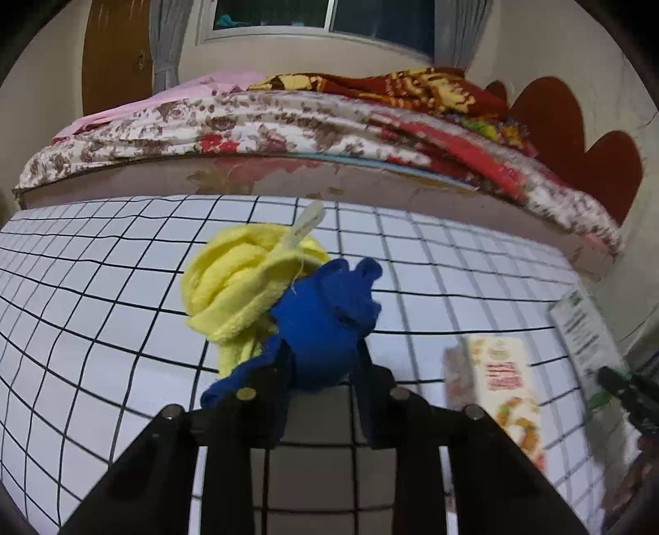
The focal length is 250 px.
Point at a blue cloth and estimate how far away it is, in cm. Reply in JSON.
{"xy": [328, 309], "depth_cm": 10.4}
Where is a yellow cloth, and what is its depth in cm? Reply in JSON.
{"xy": [239, 275], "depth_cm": 10.8}
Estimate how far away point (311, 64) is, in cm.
115.3
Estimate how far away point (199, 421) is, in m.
0.064
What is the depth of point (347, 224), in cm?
25.4
